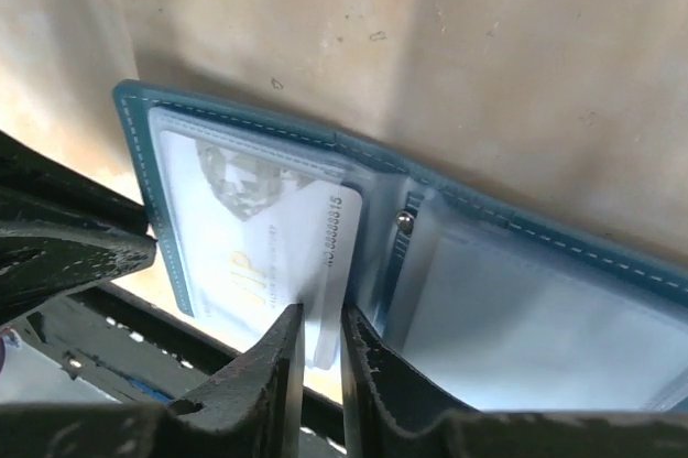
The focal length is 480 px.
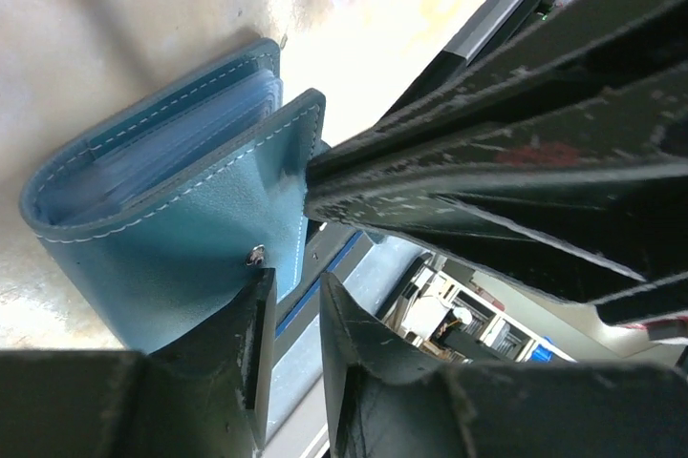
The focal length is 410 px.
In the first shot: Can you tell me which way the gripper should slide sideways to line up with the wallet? Right
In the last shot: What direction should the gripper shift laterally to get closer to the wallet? Left
